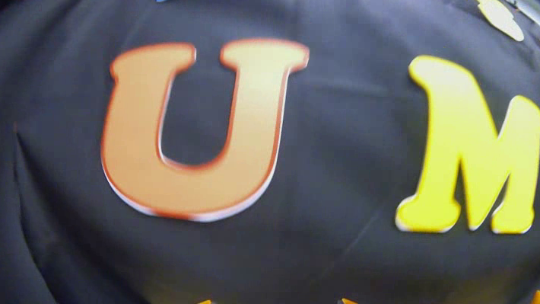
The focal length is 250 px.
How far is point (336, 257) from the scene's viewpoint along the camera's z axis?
0.290 meters

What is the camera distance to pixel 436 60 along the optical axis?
29.4 centimetres

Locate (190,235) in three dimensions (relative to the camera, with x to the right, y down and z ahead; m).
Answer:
(-0.113, 0.127, 0.306)

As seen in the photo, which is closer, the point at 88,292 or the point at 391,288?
the point at 391,288

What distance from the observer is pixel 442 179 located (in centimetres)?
28.0

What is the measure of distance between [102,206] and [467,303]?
0.693 meters

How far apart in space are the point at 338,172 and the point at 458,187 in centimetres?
18.9

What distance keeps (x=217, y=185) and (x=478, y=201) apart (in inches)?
15.54

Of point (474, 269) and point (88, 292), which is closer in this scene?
point (474, 269)

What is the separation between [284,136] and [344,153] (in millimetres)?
79

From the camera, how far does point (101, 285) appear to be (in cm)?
36.4

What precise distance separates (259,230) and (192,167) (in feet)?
0.428

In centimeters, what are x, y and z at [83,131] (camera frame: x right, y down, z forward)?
(-30.9, -6.2, 32.0)

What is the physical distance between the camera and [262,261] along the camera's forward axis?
299 mm

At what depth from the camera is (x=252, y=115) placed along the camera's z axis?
0.309 metres

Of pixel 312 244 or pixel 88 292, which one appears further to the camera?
pixel 88 292

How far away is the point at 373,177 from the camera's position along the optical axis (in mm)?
293

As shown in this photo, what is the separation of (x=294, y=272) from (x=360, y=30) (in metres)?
0.424

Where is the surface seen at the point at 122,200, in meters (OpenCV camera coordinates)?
(-0.223, 0.068, 0.312)

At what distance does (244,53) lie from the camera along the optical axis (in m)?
0.317

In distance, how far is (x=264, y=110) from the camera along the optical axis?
309 mm
